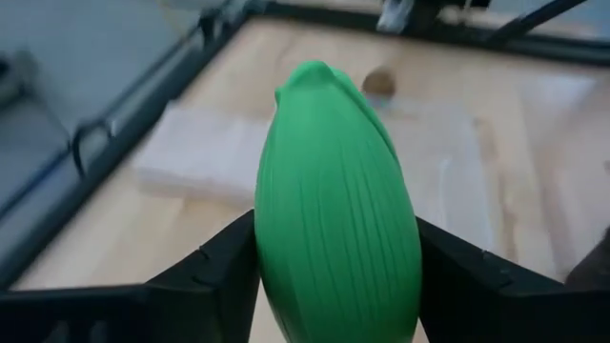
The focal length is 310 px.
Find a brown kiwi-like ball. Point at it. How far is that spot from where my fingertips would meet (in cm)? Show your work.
Where the fingertips would meet: pixel (336, 228), depth ≈ 11.0 cm
Brown kiwi-like ball: pixel (379, 81), depth ≈ 46.4 cm
Ahead = object depth − fingertip depth = 46.4 − 11.0 = 35.4 cm
Right of the fingertips ≈ 9.9 cm
Down from the fingertips ≈ -15.9 cm
Distance = √(ahead² + right² + down²) = √(35.4² + 9.9² + (-15.9)²) = 40.0 cm
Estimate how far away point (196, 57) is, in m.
0.549
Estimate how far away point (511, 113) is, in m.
0.476
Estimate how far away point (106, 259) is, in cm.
33.0
